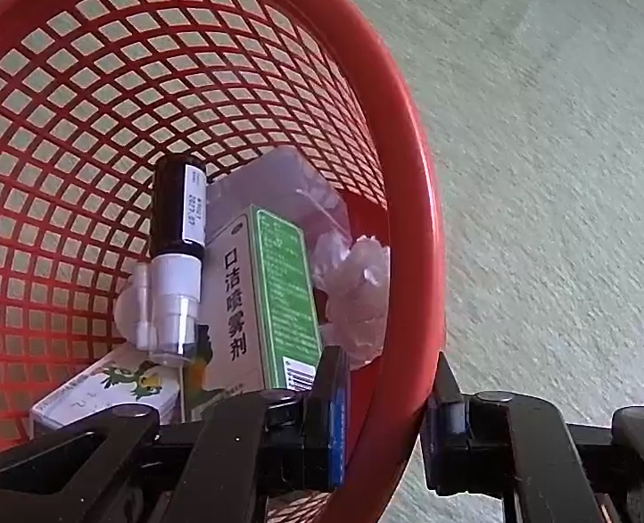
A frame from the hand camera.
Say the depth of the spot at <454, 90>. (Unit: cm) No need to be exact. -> Roughly 37 centimeters from the viewpoint.
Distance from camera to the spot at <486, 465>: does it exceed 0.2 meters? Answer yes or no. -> no
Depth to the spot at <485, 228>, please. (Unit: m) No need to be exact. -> Its depth is about 0.36 meters.
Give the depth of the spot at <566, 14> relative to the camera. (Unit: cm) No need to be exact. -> The depth is 38 centimeters.
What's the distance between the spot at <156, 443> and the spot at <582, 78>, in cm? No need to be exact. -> It's about 35 centimeters.
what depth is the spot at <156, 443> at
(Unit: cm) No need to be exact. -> 9 centimeters or so.
